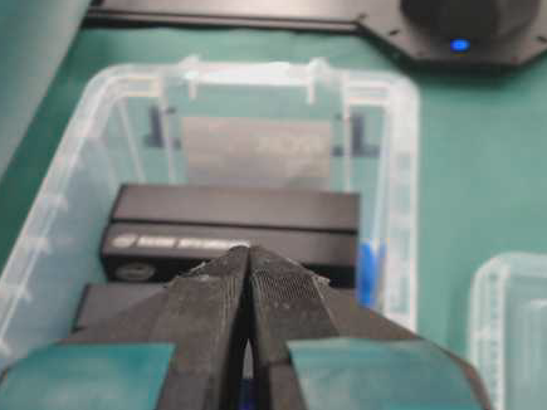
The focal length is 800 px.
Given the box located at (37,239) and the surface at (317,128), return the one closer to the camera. The box located at (37,239)
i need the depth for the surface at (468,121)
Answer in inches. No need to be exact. ~26 in
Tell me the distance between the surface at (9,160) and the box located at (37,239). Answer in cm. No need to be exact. ~29 cm
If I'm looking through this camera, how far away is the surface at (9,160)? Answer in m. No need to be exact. ~0.65 m
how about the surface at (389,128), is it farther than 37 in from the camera Nope
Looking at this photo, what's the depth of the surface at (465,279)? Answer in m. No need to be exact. ~0.55 m
